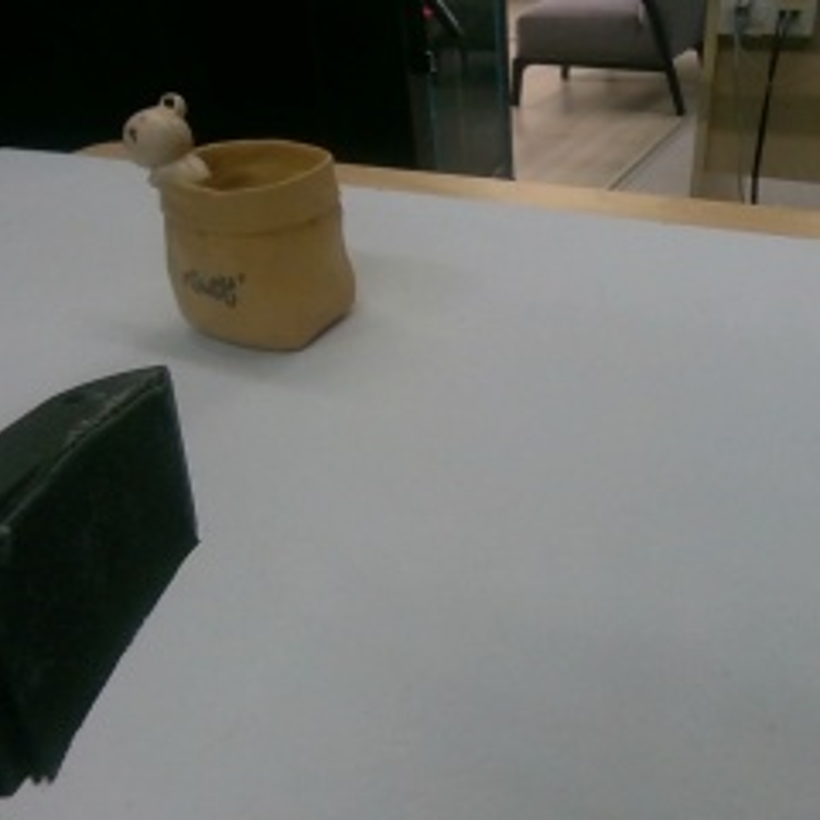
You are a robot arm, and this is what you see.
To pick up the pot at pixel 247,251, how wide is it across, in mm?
~77 mm.
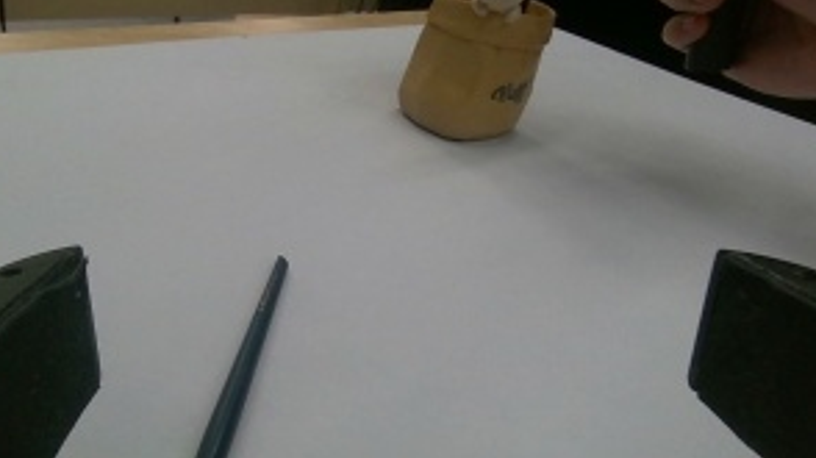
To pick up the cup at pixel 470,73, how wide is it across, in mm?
~73 mm.
